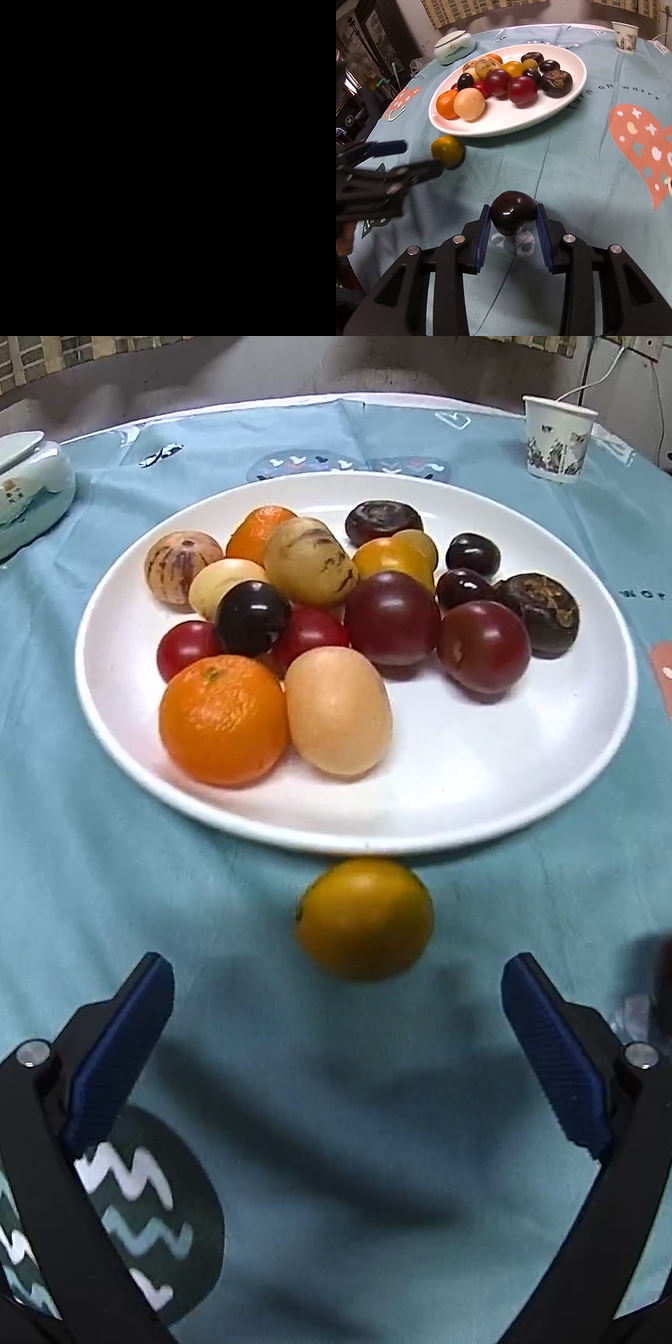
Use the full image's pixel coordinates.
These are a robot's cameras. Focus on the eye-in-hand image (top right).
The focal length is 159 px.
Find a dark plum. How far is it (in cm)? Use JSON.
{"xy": [513, 213], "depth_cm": 10.8}
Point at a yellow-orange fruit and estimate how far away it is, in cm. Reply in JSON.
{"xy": [447, 151], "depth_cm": 16.9}
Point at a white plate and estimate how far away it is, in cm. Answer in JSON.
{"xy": [558, 108], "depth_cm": 14.8}
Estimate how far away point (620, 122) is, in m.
0.160
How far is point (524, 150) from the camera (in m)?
0.173
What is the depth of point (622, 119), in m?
0.161
